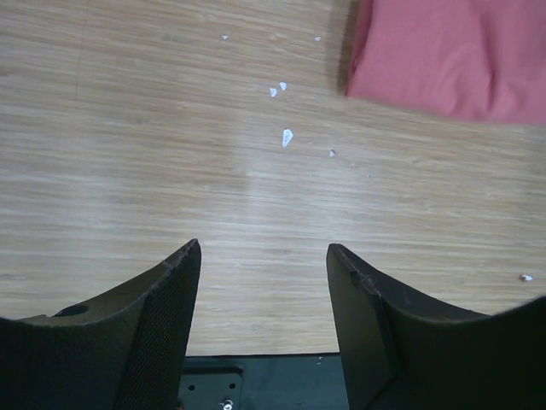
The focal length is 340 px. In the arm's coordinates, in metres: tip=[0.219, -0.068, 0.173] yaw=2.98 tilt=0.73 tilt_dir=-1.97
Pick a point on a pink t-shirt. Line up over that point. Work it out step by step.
Pink t-shirt: at (452, 55)
Where the gripper would land: (231, 196)
Error right in the picture ≈ 0.179 m
Error up in the picture ≈ 0.119 m
Picture right, in the arm's axes = (cos(yaw), sin(yaw)) = (cos(2.98), sin(2.98)) = (-0.987, 0.161)
Picture up, in the arm's axes = (-sin(yaw), cos(yaw)) = (-0.161, -0.987)
Move = error right × picture right + error up × picture up = 0.179 × (-0.987, 0.161) + 0.119 × (-0.161, -0.987) = (-0.196, -0.089) m
Goal = tip + move = (0.219, -0.068) + (-0.196, -0.089) = (0.023, -0.157) m
Distance to move = √((-0.196)² + (-0.089)²) = 0.215 m
Lined up before the move (within 0.02 m)? 0.215 ≥ 0.02, so no
